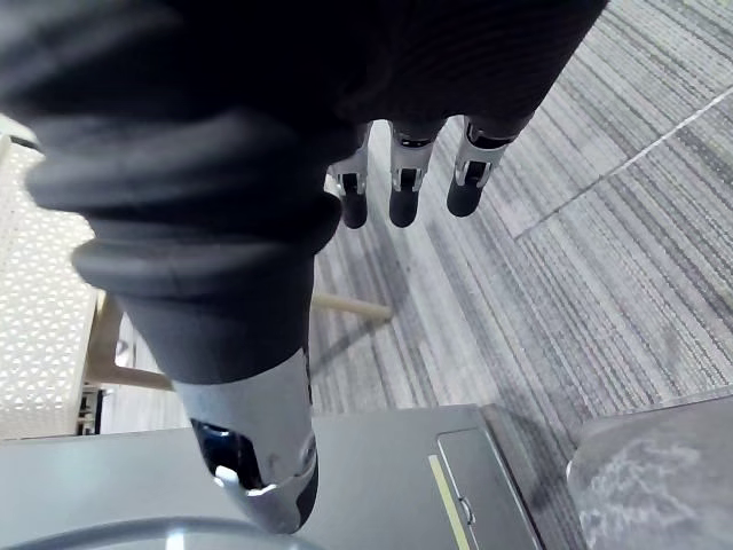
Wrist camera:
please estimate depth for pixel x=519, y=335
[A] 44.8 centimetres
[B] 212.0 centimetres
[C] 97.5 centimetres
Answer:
A
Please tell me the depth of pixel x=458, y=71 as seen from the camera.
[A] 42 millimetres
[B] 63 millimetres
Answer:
B
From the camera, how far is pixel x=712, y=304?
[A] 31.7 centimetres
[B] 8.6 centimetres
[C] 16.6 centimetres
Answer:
A
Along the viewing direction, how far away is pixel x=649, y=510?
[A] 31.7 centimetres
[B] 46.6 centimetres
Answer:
A
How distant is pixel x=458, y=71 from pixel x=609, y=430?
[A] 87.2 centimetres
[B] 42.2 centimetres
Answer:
B
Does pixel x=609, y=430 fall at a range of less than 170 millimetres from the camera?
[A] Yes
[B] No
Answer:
B
